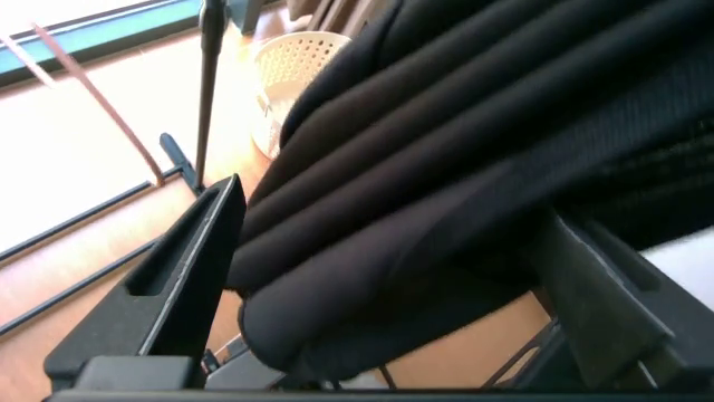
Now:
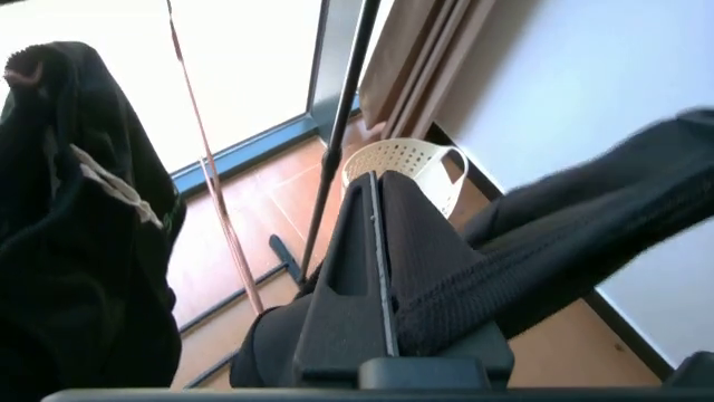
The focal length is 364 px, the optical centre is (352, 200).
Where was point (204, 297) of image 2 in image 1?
[71, 201]
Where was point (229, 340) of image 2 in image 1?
[106, 251]
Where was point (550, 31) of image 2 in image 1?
out of view
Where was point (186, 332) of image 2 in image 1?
[46, 241]
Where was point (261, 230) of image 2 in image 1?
[150, 126]
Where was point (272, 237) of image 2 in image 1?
[163, 136]
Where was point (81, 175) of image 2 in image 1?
out of view
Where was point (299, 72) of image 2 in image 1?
out of view
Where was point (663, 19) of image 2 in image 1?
out of view
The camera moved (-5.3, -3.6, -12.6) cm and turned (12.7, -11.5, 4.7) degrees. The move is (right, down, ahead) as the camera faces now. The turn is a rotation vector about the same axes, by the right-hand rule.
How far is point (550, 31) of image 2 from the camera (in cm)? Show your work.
In image 1: out of view, so can't triangulate
Depth by eye: about 113.3 cm
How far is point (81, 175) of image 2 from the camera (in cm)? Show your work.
In image 1: out of view, so can't triangulate
Depth by eye: about 33.3 cm
